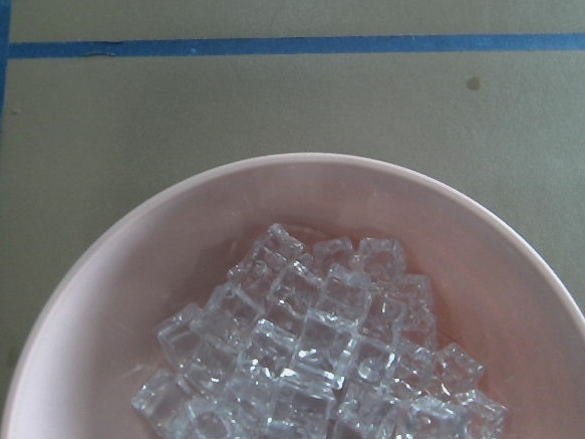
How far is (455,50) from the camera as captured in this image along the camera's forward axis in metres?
0.276

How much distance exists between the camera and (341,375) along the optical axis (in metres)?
0.200

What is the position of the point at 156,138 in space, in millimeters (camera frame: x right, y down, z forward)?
(-78, -47, 265)

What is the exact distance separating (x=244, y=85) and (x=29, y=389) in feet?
0.618

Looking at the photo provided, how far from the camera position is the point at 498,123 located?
27.1 centimetres

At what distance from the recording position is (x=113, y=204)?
0.852 feet

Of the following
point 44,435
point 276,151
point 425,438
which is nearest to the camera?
point 44,435

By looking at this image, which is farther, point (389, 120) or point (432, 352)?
point (389, 120)

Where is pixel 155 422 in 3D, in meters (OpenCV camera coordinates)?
(-0.062, 0.092, 0.208)

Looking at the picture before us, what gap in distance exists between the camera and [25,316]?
0.821 ft

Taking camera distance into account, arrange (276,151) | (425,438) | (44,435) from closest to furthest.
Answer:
(44,435) < (425,438) < (276,151)

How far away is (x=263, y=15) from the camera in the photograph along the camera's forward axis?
277mm

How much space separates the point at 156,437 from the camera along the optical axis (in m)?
0.211

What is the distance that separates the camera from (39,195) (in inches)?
10.22

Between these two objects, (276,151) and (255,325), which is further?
(276,151)

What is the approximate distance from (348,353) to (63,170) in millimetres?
187

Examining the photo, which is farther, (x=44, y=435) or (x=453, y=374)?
(x=453, y=374)

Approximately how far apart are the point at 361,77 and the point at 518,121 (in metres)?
0.094

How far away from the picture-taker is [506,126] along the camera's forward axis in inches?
10.65

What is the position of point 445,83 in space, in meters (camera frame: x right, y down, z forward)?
(0.089, -0.079, 0.273)

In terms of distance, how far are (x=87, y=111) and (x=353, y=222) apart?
0.563 ft

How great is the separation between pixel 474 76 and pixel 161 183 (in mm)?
192

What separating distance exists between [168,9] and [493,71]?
7.71 inches
